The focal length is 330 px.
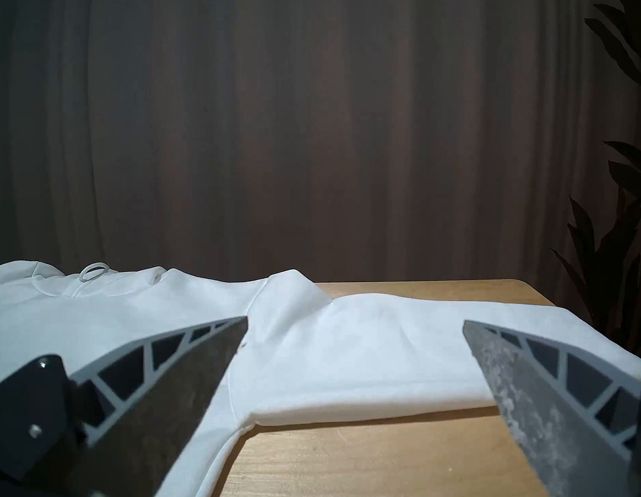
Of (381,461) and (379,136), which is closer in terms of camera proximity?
(381,461)

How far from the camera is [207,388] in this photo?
0.092 metres

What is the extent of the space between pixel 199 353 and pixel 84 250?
124.8 centimetres

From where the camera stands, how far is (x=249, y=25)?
898 millimetres

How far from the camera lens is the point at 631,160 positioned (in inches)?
26.05

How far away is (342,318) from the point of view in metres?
0.360

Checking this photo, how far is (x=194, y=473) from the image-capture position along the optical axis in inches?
7.32

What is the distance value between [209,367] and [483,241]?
1.074 meters

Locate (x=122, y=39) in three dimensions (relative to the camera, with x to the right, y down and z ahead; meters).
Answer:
(-0.622, -0.632, 0.915)

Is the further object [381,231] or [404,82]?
[381,231]

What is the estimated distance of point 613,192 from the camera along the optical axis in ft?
3.101

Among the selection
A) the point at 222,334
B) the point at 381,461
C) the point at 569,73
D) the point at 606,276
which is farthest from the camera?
the point at 569,73

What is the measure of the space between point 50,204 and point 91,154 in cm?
23.6

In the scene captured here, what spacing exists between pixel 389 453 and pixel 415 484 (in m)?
0.027

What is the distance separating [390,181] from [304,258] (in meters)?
0.371

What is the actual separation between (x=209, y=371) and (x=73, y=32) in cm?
130.5

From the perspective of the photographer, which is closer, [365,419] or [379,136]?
[365,419]

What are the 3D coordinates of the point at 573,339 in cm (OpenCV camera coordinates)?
(25.4, 9.6, 29.5)

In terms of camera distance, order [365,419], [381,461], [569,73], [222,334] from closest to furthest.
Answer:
[222,334], [381,461], [365,419], [569,73]

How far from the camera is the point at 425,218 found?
1005 mm

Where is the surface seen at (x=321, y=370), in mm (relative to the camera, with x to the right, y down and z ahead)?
(0, 104, 280)

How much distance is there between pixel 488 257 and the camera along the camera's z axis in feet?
3.367

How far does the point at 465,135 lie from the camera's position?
3.019ft
